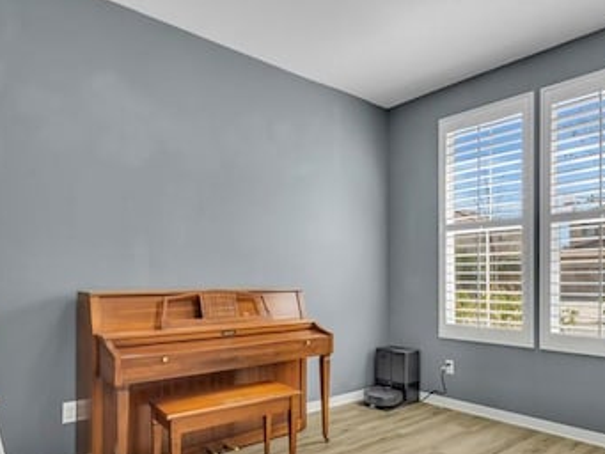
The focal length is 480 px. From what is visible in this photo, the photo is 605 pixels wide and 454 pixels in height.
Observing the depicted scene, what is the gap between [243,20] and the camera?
10.2 feet

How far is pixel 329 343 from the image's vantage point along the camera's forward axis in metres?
3.13

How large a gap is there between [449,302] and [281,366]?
1.53m

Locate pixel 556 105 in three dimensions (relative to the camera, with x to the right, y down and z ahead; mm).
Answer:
(1735, -811, 3285)

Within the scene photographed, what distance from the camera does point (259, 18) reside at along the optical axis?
309cm

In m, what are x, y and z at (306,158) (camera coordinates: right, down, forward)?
(0.04, -0.52, 3.87)

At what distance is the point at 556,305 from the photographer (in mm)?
3140

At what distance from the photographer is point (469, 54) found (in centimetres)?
349

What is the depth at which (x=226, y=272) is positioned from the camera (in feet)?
10.8

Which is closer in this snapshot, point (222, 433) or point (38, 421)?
point (38, 421)

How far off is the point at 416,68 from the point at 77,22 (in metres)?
2.30

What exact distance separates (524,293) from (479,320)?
42cm

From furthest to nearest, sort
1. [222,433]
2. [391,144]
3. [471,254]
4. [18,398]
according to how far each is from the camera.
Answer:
[391,144] > [471,254] > [222,433] > [18,398]

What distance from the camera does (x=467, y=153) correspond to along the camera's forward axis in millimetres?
3864

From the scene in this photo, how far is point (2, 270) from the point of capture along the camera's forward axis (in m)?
2.45

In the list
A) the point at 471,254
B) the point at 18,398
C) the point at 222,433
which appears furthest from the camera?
the point at 471,254

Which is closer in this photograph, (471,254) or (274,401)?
(274,401)

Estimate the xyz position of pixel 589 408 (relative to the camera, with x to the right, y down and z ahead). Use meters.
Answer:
(1.87, 1.19, 2.91)

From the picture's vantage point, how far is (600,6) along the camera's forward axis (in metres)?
2.87

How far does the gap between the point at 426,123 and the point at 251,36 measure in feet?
5.66

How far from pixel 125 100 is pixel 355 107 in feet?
6.76

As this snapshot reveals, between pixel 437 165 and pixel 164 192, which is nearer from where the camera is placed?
pixel 164 192

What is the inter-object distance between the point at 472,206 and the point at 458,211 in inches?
5.7
